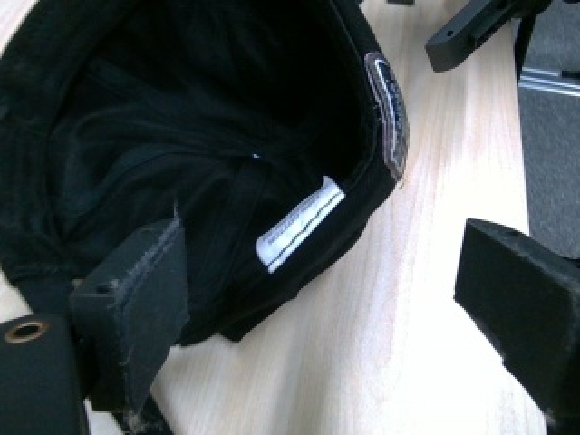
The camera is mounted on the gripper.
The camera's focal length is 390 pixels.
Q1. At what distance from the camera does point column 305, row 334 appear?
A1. 183 mm or so.

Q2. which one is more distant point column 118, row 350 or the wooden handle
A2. I can't answer that: there isn't a wooden handle in the photo.

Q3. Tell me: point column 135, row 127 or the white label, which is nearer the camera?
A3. The nearer one is the white label.

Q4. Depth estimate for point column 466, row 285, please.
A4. Looks like 97 mm.

